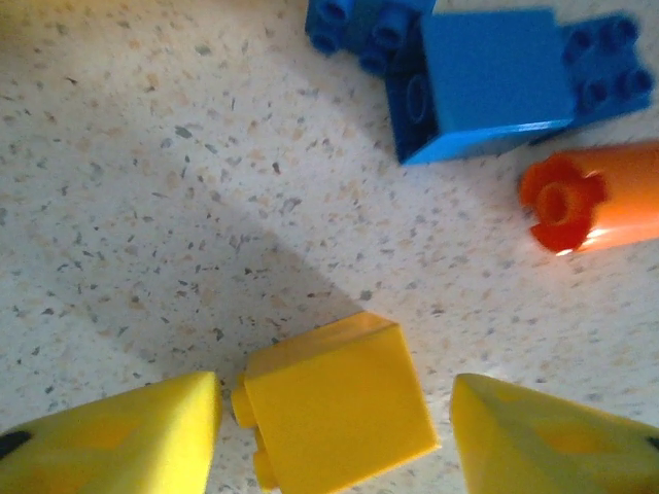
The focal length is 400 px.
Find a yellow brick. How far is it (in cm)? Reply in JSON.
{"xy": [333, 396], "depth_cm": 9.1}
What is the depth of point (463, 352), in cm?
13.0
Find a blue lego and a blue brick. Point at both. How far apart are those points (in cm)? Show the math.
Blue lego: pixel (369, 28), depth ~ 11.2 cm
Blue brick: pixel (477, 79), depth ~ 10.1 cm
Difference across the image ~ 3.3 cm
Depth difference = 11.2 - 10.1 = 1.1 cm
Straight-line distance = sqrt(difference across the image**2 + depth difference**2) = sqrt(3.3**2 + 1.1**2) = 3.5 cm
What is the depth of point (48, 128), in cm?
11.3
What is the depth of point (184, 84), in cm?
12.0
